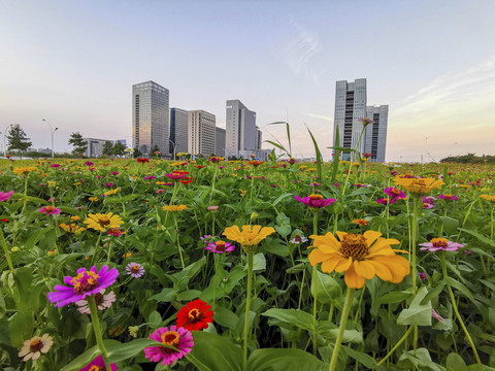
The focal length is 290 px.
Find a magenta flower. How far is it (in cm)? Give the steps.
Position in the image: (83, 285)
Edge pixels: (48, 299), (117, 270)
Apparent size = √((117 − 48)² + (299 − 270)²) = 75 px
Physical size ≈ 5.2 cm
Depth = focal length × physical size ÷ apparent size = 290 × 5.2 ÷ 75 = 20.1 cm
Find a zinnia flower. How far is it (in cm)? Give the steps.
Position in the image: (359, 257)
Edge pixels: (311, 246), (409, 267)
Apparent size = √((409 − 311)² + (267 − 246)²) = 100 px
Physical size ≈ 7.0 cm
Depth = focal length × physical size ÷ apparent size = 290 × 7.0 ÷ 100 = 20.3 cm
